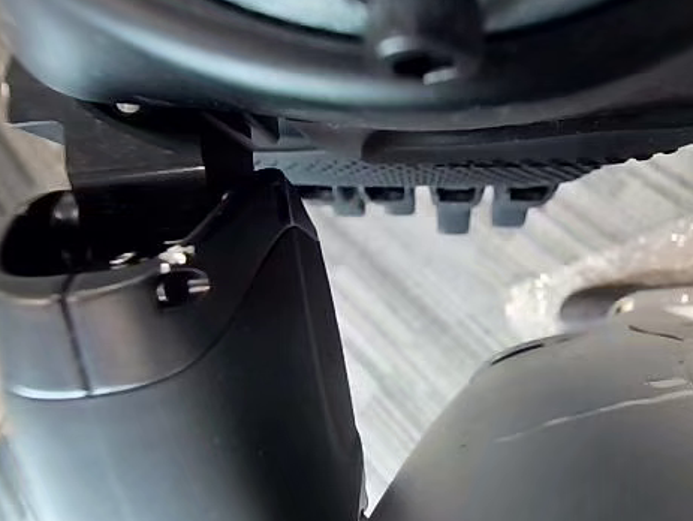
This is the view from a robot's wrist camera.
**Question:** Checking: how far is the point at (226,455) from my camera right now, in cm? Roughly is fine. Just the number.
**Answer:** 6

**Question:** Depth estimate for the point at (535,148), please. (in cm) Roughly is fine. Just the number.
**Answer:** 7

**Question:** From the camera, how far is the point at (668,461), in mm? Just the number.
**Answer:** 88

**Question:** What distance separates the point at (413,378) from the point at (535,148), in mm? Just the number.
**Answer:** 711

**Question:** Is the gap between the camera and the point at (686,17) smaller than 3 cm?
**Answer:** no

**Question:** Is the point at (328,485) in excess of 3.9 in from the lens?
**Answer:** no

